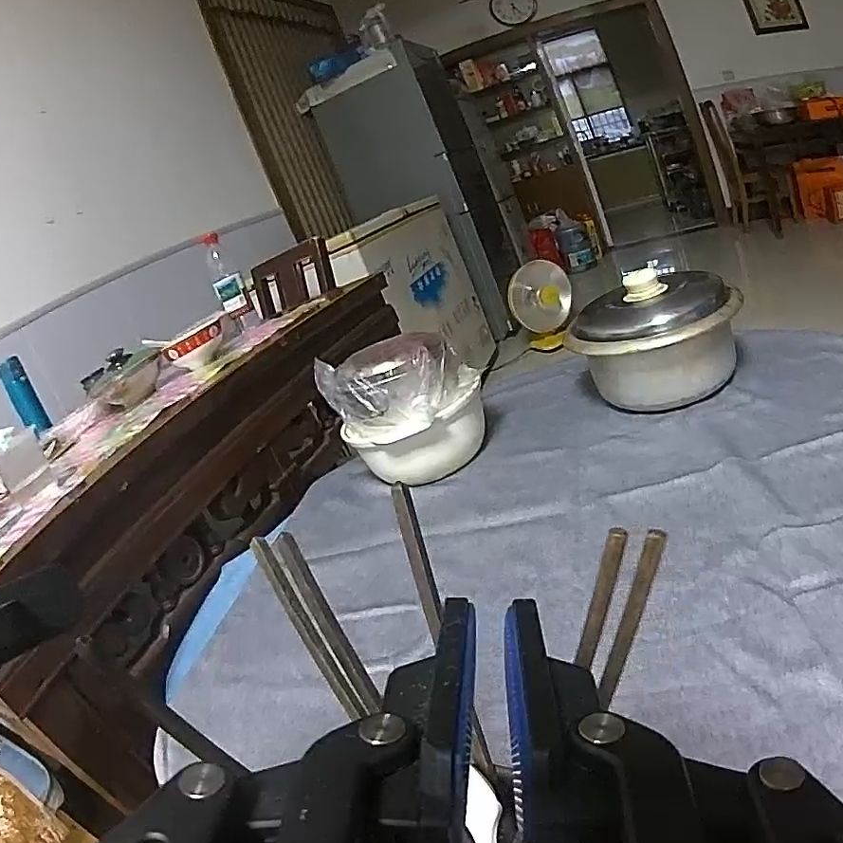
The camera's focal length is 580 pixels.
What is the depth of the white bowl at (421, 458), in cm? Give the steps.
Physical span ≈ 14.8 cm
Opposite edges: (364, 460), (485, 423)
Span in the image = √((485 - 364)² + (460 - 423)²) = 127 px
Distance from the camera = focal length · physical span / span in the image = 580 · 14.8 / 127 = 67.6 cm
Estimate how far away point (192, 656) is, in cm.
52.9
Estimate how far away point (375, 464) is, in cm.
68.1
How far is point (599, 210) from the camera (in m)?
4.405
